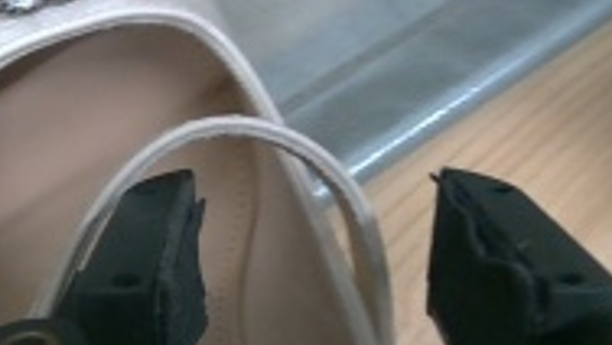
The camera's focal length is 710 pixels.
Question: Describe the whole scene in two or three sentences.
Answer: A pale cream item that looks like a shoe, with a beige lining and a looping strap, fills the left side of the view. Behind it are a shiny grey strip and a light wood-grain surface. Two black gripper fingers reach in from the bottom, on either side of part of the strap.

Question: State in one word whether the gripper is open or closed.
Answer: Open

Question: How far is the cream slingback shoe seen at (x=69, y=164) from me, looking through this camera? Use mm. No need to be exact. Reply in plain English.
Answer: Roughly 147mm from the viewpoint.

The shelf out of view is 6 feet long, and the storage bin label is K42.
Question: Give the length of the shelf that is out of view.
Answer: 6 feet

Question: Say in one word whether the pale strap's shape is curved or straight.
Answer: Curved

